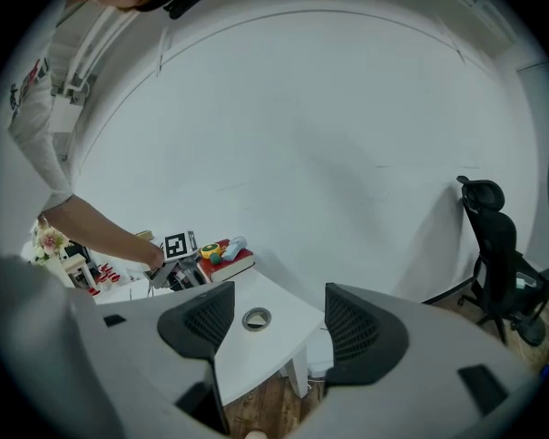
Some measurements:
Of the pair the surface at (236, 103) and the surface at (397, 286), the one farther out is the surface at (397, 286).
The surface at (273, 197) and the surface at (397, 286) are 38.4 in apart.
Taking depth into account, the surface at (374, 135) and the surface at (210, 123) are 32.9 in apart.
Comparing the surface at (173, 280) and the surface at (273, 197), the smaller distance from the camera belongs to the surface at (173, 280).
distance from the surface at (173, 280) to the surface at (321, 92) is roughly 35.9 in
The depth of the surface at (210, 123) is 23.9 in.
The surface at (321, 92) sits 19.0 in from the camera.
